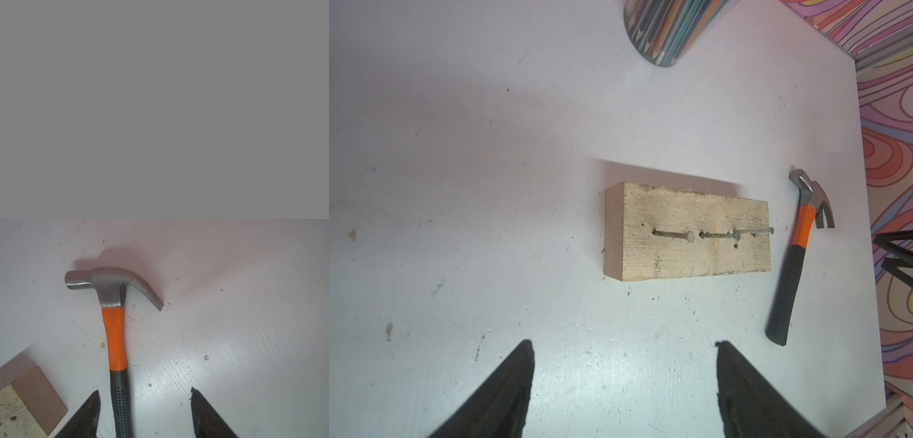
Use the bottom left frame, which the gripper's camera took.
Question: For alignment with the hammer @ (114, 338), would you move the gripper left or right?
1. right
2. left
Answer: 2.

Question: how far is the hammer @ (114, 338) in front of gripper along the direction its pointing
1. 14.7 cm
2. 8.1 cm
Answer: 2.

